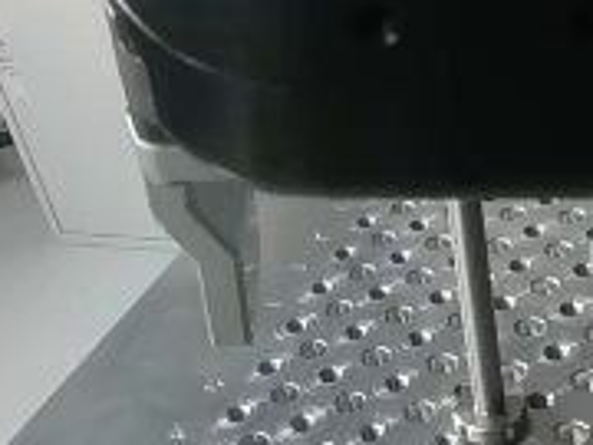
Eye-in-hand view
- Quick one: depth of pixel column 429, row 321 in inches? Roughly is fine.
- Approx. 12 inches.
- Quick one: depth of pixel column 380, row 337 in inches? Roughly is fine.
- Approx. 12 inches.
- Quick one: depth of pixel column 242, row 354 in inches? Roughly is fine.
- Approx. 12 inches.
